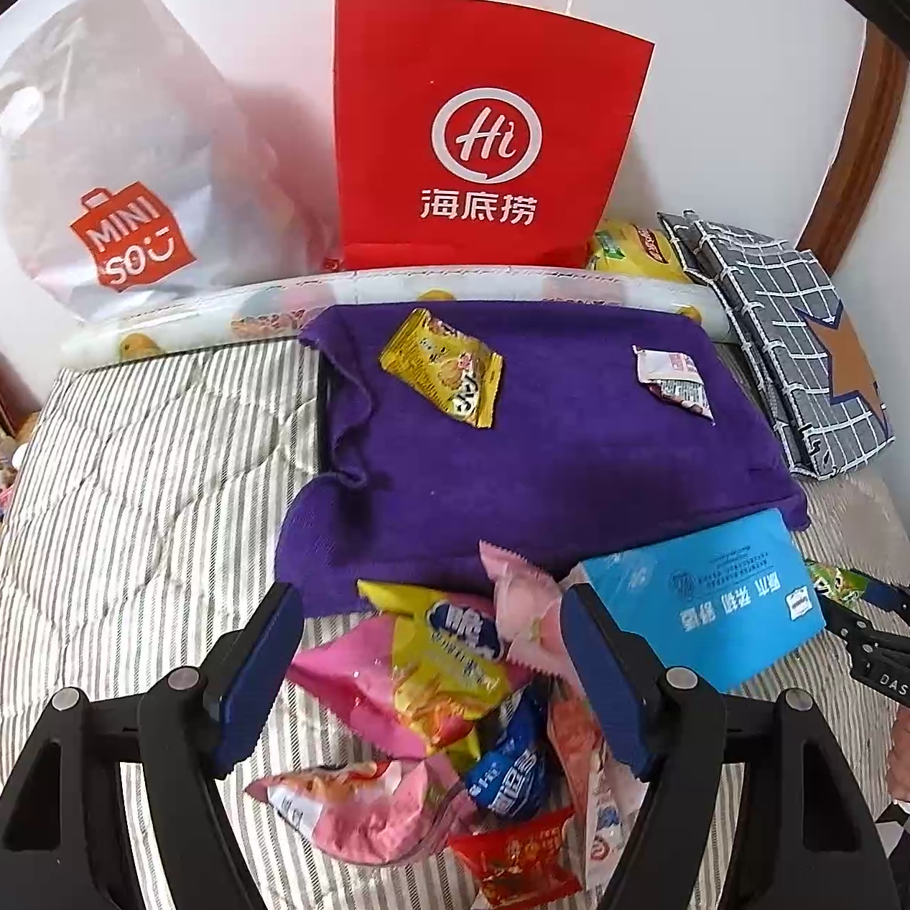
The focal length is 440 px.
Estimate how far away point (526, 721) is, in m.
0.18
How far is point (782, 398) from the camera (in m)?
0.31
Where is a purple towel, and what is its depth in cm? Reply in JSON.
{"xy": [585, 467], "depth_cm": 28.5}
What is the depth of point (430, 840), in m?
0.13
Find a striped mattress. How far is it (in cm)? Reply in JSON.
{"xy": [161, 473], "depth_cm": 26.4}
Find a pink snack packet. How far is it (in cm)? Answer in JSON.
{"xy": [381, 814], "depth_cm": 13.6}
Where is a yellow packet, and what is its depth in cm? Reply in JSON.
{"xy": [445, 363], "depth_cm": 27.3}
